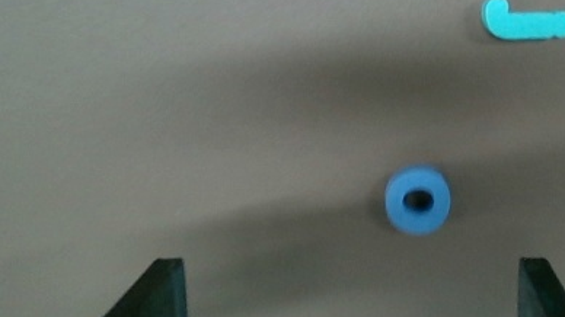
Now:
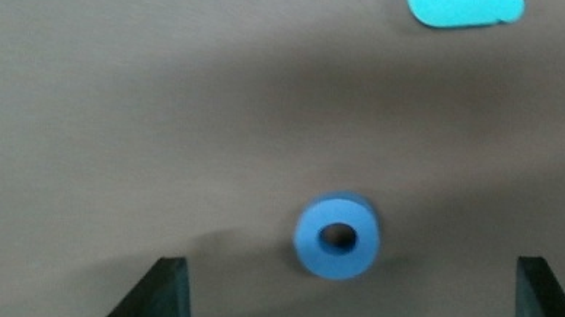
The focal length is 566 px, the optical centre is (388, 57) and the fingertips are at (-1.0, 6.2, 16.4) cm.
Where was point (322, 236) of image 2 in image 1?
[406, 199]
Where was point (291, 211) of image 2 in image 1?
[383, 178]
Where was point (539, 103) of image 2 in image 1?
out of view
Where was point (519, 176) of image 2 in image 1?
[560, 157]
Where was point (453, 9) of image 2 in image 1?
[518, 25]
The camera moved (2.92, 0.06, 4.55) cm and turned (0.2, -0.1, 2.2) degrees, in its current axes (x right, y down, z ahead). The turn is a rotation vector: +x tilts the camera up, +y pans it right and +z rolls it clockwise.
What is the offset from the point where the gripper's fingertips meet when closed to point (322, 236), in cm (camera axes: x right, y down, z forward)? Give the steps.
In image 1: (406, 199)
Lens distortion: small
Without the rotation = (406, 199) rotated by (-0.2, 0.1, -2.2) degrees = (412, 200)
Parallax in x = 412 - 322 = 90 px
Pixels from centre = 412 - 388 = 24 px
Depth = (focal length × move right - pixels from centre × move ahead) / parallax = (566 × 2.92 - 24 × 4.55) / 90 = (1652.72 - 109.2) / 90 = 1543.52 / 90 = 17.2 cm
Right of the camera = (x - centre x) × depth / focal length = (322 - 388) × 17.2 / 566 = -2.0 cm
Down from the camera = (y - centre y) × depth / focal length = (236 - 57) × 17.2 / 566 = 5.4 cm
Offset = (right, down, depth) - fingertips = (-2.0, 5.4, 17.2) - (-1.0, 6.2, 16.4) = (-1.0, -0.8, 0.8) cm
Between the fingers? maybe
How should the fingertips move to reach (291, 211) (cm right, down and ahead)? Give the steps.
In image 1: (383, 178)
Lens distortion: small
Without the rotation = (383, 178) rotated by (-0.2, 0.1, -2.2) degrees = (389, 180)
Parallax in x = 389 - 291 = 98 px
Pixels from centre = 389 - 388 = 1 px
Depth = (focal length × move right - pixels from centre × move ahead) / parallax = (566 × 2.92 - 1 × 4.55) / 98 = (1652.72 - 4.55) / 98 = 1648.17 / 98 = 16.8 cm
Right of the camera = (x - centre x) × depth / focal length = (291 - 388) × 16.8 / 566 = -2.9 cm
Down from the camera = (y - centre y) × depth / focal length = (211 - 57) × 16.8 / 566 = 4.6 cm
Offset = (right, down, depth) - fingertips = (-2.9, 4.6, 16.8) - (-1.0, 6.2, 16.4) = (-1.9, -1.6, 0.4) cm
Between the fingers? maybe
